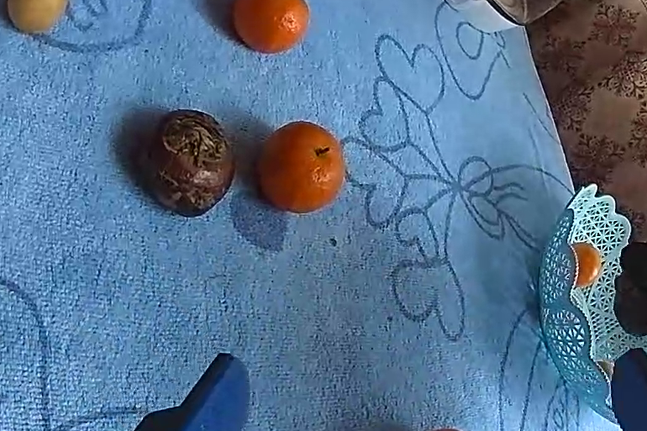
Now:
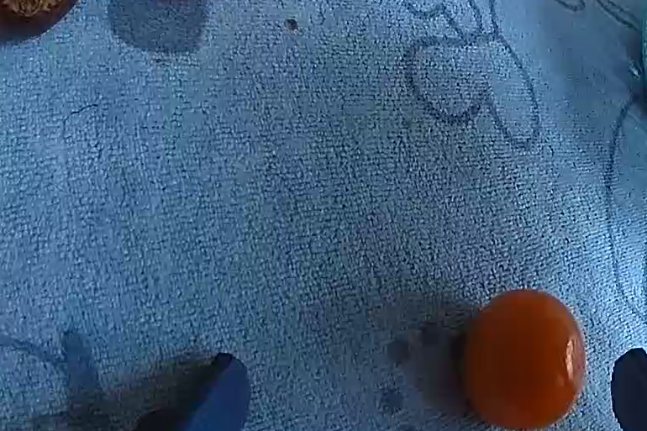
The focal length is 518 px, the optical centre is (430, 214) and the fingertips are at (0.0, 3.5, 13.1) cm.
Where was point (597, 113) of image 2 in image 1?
[502, 317]
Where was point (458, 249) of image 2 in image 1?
[410, 400]
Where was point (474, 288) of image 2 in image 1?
[417, 425]
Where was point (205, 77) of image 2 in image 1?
[285, 270]
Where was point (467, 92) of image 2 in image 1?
[424, 300]
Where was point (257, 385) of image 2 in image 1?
out of view
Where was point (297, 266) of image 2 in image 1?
[326, 398]
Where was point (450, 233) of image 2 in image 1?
[407, 390]
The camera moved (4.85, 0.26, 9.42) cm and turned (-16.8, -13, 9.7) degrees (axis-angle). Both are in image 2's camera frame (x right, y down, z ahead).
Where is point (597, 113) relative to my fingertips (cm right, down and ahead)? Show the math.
In image 1: (502, 317)
Lens distortion: too large to triangulate
Depth ≈ 22.9 cm
Right of the camera ≈ 7.8 cm
Down from the camera ≈ -4.7 cm
Offset = (right, down, depth) - fingertips = (7.8, -4.7, 22.9) - (0.0, 3.5, 13.1) = (7.8, -8.2, 9.8) cm
Between the fingers? no
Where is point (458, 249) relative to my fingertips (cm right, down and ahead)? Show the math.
In image 1: (410, 400)
Lens distortion: small
With the camera's turn undone = (410, 400) rotated by (16.8, 13, -9.7) degrees = (545, 234)
Parallax in x = 545 - 458 = 87 px
Pixels from centre = 545 - 430 = 115 px
Depth = (focal length * move right - pixels from centre * move ahead) / parallax = (518 * 4.85 - 115 * 9.42) / 87 = (2512.3 - 1083.3) / 87 = 1429 / 87 = 16.4 cm
Right of the camera = (x - centre x) * depth / focal length = (458 - 430) * 16.4 / 518 = 0.9 cm
Down from the camera = (y - centre y) * depth / focal length = (249 - 214) * 16.4 / 518 = 1.1 cm
Offset = (right, down, depth) - fingertips = (0.9, 1.1, 16.4) - (0.0, 3.5, 13.1) = (0.9, -2.4, 3.3) cm
Between the fingers? no
